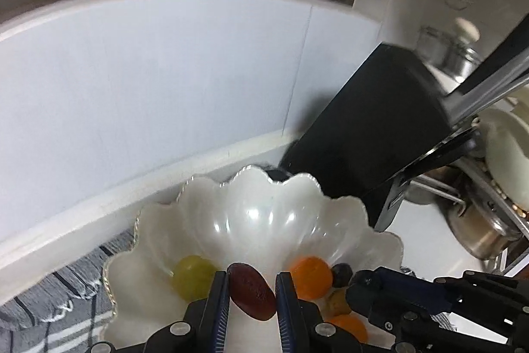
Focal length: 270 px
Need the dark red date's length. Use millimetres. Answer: About 32 millimetres
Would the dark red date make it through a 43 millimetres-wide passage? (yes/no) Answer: Yes
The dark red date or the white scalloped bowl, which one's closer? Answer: The dark red date
